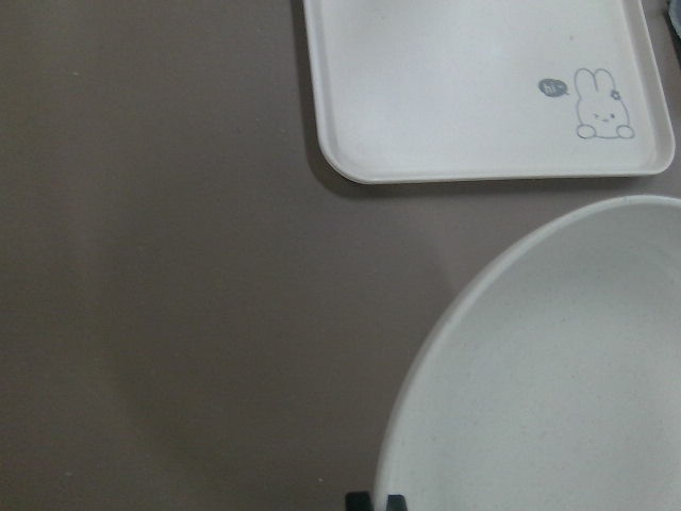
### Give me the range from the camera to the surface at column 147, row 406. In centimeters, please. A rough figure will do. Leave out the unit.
26

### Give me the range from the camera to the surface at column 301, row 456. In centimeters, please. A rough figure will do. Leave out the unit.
28

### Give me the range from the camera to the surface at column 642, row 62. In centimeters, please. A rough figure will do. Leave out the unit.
43

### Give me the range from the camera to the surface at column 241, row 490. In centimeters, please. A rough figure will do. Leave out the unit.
26

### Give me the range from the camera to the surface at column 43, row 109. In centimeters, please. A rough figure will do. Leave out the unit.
27

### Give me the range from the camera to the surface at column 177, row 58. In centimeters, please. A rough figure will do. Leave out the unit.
30

